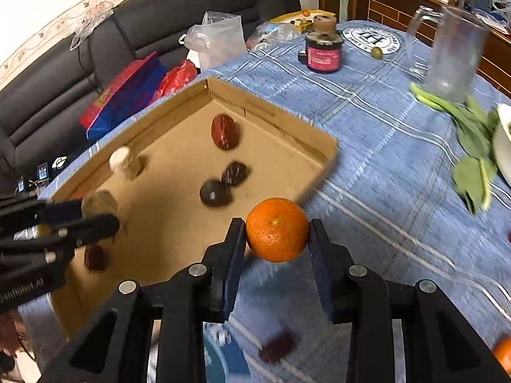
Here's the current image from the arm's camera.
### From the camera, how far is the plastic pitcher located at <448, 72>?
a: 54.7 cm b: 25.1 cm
b: 25.1 cm

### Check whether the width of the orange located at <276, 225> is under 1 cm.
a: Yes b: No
b: No

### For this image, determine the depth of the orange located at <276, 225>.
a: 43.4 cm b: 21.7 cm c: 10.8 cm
c: 10.8 cm

